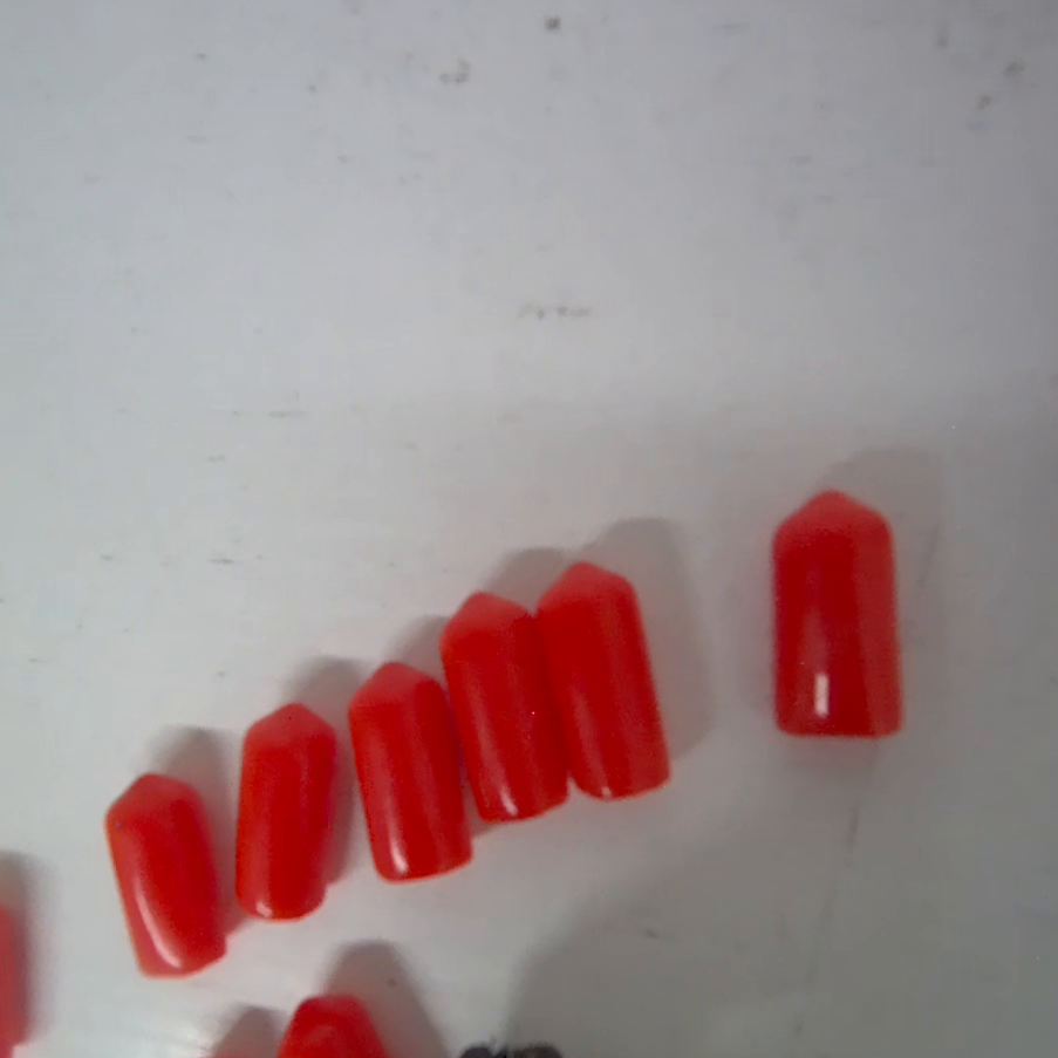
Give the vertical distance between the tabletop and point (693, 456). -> ~0.0 in.
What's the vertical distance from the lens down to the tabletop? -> ~3.7 in.
